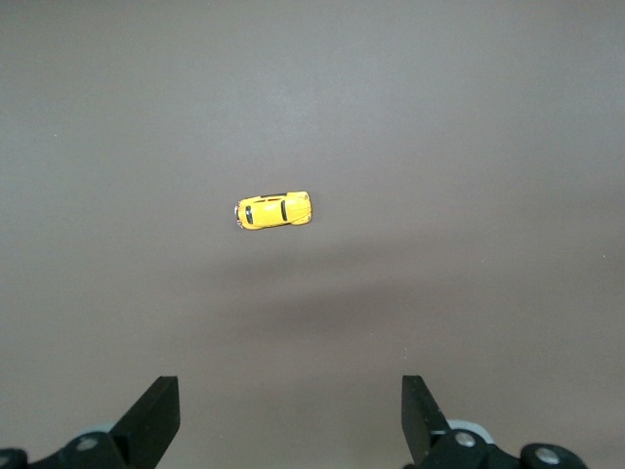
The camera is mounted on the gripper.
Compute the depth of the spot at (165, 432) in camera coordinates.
5.4 in

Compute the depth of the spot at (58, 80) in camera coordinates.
20.6 in

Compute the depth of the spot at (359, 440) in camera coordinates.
25.1 in

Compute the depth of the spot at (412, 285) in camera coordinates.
23.1 in

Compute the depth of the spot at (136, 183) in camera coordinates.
21.7 in

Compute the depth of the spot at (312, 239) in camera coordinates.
22.5 in

